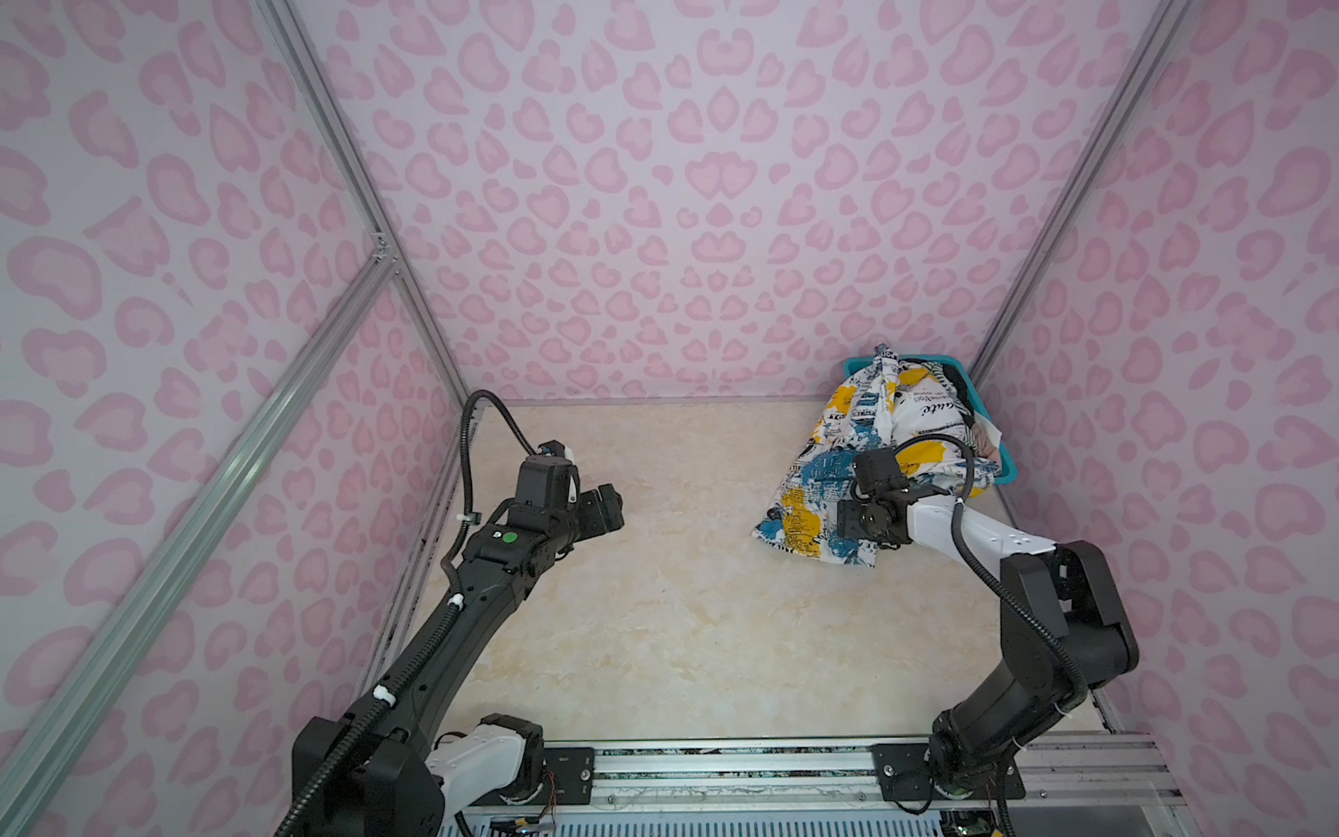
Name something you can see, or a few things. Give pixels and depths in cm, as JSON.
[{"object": "white yellow blue printed garment", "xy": [884, 404], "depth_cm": 95.5}, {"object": "teal plastic laundry basket", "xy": [850, 367], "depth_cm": 115.9}]
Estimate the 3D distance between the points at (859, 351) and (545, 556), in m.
0.864
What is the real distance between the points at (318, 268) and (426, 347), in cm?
31.0
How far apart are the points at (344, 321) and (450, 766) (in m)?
0.652
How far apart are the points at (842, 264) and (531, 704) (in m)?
0.953
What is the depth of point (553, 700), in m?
0.820
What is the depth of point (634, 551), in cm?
98.4
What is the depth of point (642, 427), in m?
1.193
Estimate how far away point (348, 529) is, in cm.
86.4
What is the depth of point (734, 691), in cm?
82.8
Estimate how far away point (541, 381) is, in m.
1.225
